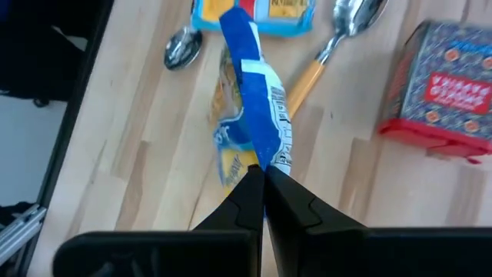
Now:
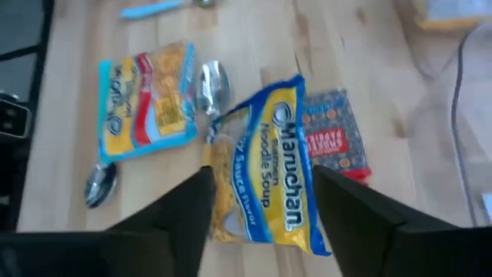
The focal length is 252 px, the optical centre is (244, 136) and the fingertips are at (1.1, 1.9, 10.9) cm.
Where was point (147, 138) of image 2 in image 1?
[251, 11]
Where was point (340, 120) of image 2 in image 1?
out of view
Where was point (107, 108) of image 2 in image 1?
out of view
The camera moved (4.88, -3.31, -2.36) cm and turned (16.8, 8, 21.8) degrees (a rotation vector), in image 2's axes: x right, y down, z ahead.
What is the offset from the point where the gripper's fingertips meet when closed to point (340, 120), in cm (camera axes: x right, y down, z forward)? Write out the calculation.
Same point in image 1: out of view, so can't triangulate
Depth ≈ 21.5 cm
Right of the camera = (x - centre x) · depth / focal length = (340 - 244) · 21.5 / 252 = 8.2 cm
Down from the camera = (y - centre y) · depth / focal length = (120 - 136) · 21.5 / 252 = -1.4 cm
Offset = (right, down, depth) - fingertips = (8.2, -1.4, 21.5) - (1.1, 1.9, 10.9) = (7.1, -3.3, 10.6) cm
Between the fingers? no
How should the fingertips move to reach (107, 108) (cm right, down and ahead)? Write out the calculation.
Same point in image 1: out of view, so can't triangulate
Depth ≈ 28.9 cm
Right of the camera ≈ -16.0 cm
Down from the camera ≈ -3.2 cm
Offset = (right, down, depth) - fingertips = (-16.0, -3.2, 28.9) - (1.1, 1.9, 10.9) = (-17.1, -5.1, 18.0) cm
Between the fingers? no
